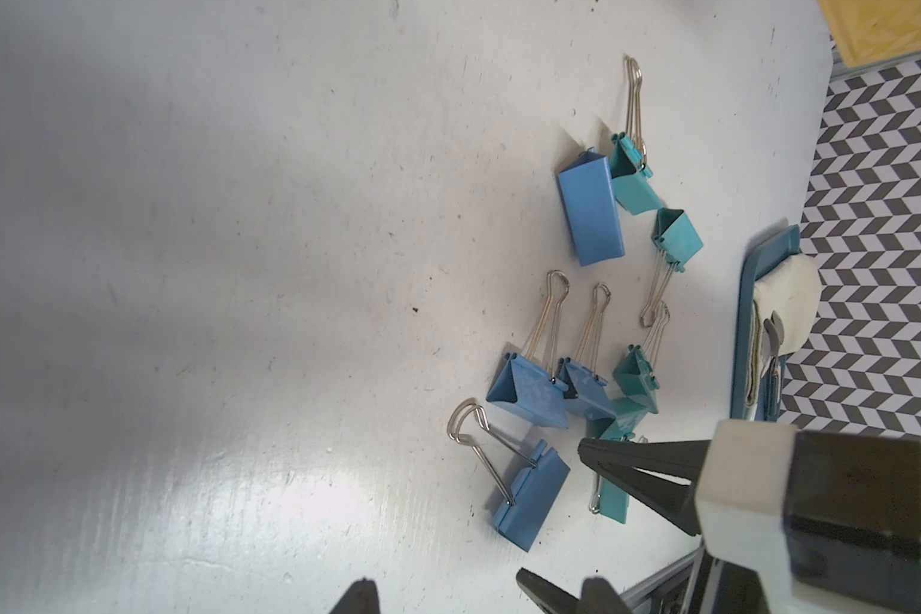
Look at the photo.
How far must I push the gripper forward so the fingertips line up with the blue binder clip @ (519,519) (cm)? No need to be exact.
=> About 10 centimetres.
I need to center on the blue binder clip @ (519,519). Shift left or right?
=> Right.
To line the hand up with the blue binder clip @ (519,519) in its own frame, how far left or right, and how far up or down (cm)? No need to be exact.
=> 3 centimetres to the right, 9 centimetres down.
